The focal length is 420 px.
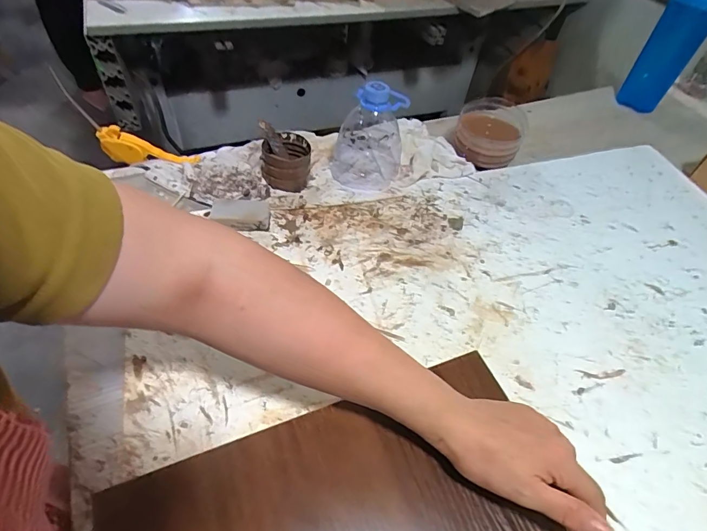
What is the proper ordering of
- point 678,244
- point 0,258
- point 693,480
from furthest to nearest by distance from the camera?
1. point 678,244
2. point 693,480
3. point 0,258

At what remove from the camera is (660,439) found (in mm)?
411

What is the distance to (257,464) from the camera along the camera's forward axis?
0.322 metres

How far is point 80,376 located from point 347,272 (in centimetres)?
29.0

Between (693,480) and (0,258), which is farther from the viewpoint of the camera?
(693,480)

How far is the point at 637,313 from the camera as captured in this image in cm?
50.1

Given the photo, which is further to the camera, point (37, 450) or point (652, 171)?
point (652, 171)

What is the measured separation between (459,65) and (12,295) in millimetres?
1691

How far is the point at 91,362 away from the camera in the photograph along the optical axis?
0.409 m

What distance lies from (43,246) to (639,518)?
0.480 metres

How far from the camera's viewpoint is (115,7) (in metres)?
1.027

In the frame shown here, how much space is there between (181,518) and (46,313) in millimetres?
177

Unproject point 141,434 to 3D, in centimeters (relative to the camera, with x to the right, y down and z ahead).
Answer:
(-18.5, 14.7, 36.8)

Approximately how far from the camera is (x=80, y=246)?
0.206 m

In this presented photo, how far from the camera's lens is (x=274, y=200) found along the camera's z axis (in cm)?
57.0

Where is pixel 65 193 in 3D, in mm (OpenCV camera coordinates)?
(-141, -35, 207)

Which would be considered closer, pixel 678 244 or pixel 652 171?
pixel 678 244

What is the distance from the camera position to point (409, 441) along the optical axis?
1.128 feet

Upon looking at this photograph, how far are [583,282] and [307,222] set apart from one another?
35.7 centimetres

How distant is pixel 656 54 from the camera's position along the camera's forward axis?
706 mm

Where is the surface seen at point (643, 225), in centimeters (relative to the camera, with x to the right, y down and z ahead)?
(40.9, -5.6, 59.5)

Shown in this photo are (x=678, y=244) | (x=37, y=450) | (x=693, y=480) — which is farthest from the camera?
(x=678, y=244)

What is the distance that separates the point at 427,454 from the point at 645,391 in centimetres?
26.6
